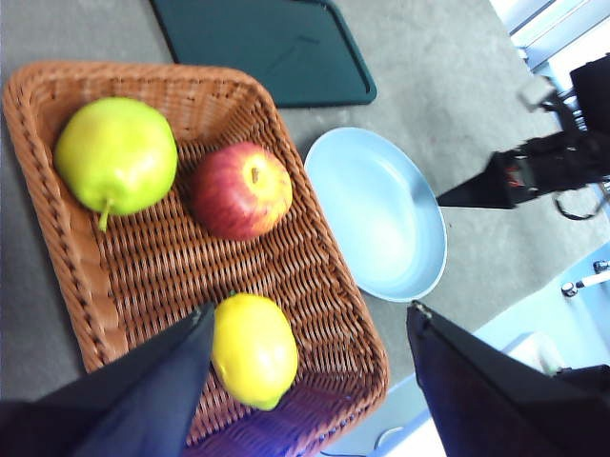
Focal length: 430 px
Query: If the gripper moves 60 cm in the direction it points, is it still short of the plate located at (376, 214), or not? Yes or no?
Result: No.
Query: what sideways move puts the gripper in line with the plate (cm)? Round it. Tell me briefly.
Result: Best guess: 7 cm to the right.
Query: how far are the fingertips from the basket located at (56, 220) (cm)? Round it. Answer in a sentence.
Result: The fingertips are 18 cm from the basket.
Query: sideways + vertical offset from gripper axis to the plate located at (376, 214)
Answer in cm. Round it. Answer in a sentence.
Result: You'd move 7 cm to the right and 8 cm down.
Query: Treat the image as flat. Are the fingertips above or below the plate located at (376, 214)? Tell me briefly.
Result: In the image, the fingertips are below the plate located at (376, 214).
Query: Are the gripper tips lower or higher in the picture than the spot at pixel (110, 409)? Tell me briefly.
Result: The gripper tips are higher in the picture.
